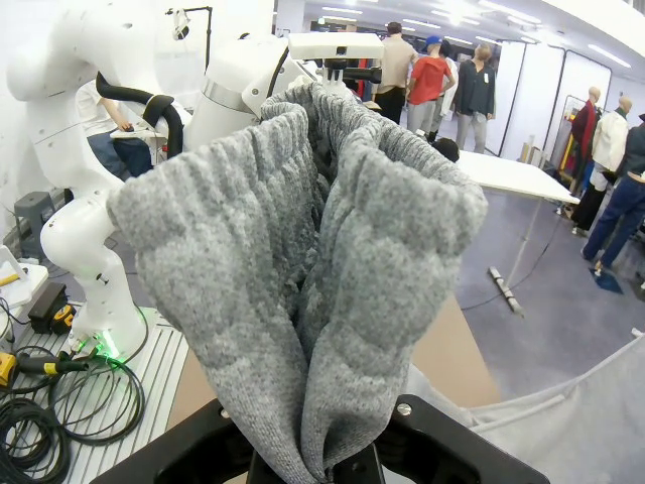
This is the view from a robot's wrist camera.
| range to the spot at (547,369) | 5.8 feet |
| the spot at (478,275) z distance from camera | 8.3 feet |
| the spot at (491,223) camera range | 10.8 feet |
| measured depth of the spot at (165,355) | 2.6 feet |
